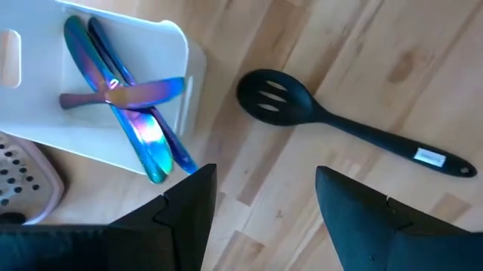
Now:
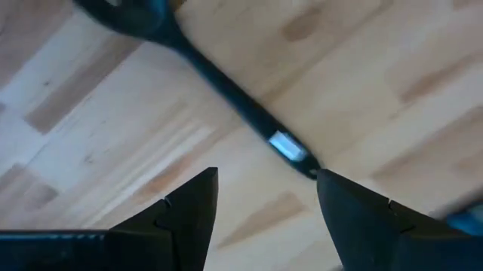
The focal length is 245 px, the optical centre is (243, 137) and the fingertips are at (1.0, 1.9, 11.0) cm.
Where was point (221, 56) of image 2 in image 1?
[352, 112]
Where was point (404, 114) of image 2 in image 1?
out of view
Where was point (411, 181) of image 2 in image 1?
out of view
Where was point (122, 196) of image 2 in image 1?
[308, 237]
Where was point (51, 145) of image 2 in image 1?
[255, 211]
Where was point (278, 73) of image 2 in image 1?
[397, 107]
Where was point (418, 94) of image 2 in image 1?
out of view
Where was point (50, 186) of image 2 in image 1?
[258, 241]
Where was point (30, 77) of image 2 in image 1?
[236, 171]
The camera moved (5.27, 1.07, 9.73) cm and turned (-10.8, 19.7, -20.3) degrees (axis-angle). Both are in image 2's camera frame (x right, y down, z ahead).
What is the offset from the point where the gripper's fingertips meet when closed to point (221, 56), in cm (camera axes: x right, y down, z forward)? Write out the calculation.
Same point in image 1: (352, 112)
Lens distortion: small
With the camera's turn undone = (352, 112) rotated by (10.8, -19.7, 20.3) degrees = (274, 92)
Parallax in x = 274 - 221 = 53 px
Pixels from centre = 274 - 243 = 31 px
Depth = (focal length × move right - pixels from centre × move ahead) / parallax = (245 × 5.27 - 31 × 9.73) / 53 = (1291.15 - 301.63) / 53 = 989.52 / 53 = 18.7 cm
Right of the camera = (x - centre x) × depth / focal length = (221 - 243) × 18.7 / 245 = -1.7 cm
Down from the camera = (y - centre y) × depth / focal length = (56 - 137) × 18.7 / 245 = -6.2 cm
From the fingertips = (right, down, depth) - fingertips = (-1.7, -6.2, 18.7) - (1.0, 1.9, 11.0) = (-2.7, -8.1, 7.7) cm
Between the fingers? no
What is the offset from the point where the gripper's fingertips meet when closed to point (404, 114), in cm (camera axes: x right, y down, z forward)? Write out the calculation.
Same point in image 1: out of view, so can't triangulate
Estimated depth ≈ 21.5 cm
Right of the camera ≈ 14.3 cm
Down from the camera ≈ -2.0 cm
From the fingertips = (right, down, depth) - fingertips = (14.3, -2.0, 21.5) - (1.0, 1.9, 11.0) = (13.3, -3.9, 10.5) cm
Between the fingers? no
